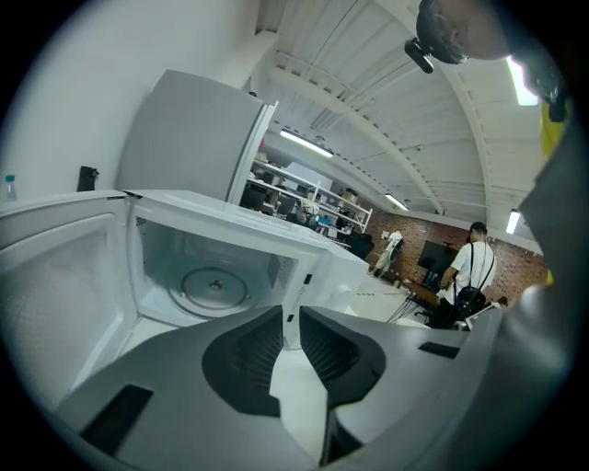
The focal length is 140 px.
(1) Quick one: depth of the point at (x=330, y=112)?
a: 186 centimeters b: 333 centimeters
Solution: a: 186 centimeters
(2) Hey, which is nearer the camera, the point at (x=408, y=164) or the point at (x=269, y=193)?
a: the point at (x=408, y=164) b: the point at (x=269, y=193)
Solution: a: the point at (x=408, y=164)
(3) In three-dimensional space, how far apart are the point at (x=294, y=307) and the point at (x=408, y=164)?
a: 329 centimeters b: 603 centimeters
Solution: a: 329 centimeters
